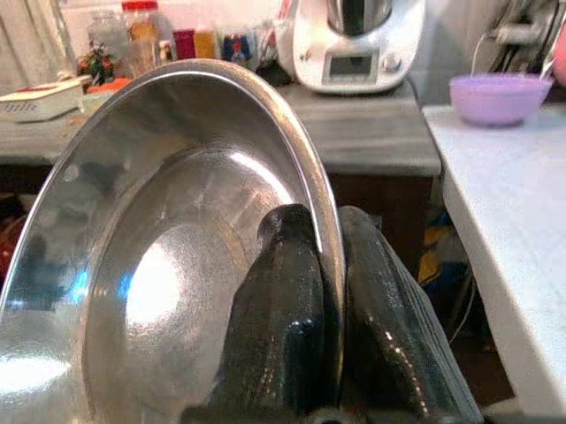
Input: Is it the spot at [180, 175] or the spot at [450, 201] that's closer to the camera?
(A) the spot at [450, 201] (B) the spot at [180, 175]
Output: B
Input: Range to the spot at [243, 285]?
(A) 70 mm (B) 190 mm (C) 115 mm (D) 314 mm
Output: A
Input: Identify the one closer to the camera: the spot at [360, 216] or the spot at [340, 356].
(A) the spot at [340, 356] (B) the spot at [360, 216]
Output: A
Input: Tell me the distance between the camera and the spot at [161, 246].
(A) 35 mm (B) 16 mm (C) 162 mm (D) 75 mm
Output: C
